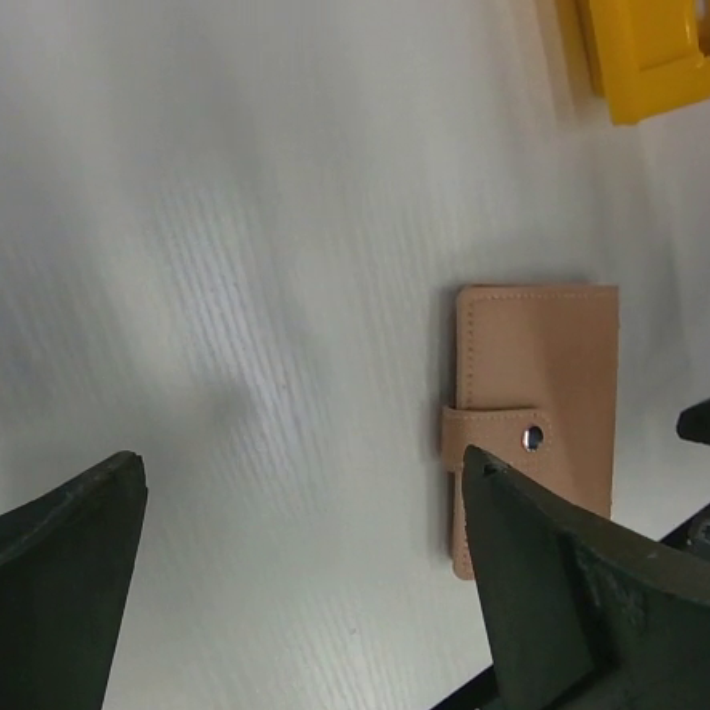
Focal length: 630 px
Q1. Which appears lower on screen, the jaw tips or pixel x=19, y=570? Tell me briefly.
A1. Pixel x=19, y=570 is lower in the picture.

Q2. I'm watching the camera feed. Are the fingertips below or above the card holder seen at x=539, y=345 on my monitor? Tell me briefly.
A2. The fingertips appear below the card holder seen at x=539, y=345 in the camera image.

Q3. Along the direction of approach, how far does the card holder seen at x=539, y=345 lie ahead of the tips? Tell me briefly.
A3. 7.2 cm or so.

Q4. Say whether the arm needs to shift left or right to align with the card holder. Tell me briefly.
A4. I'd say right.

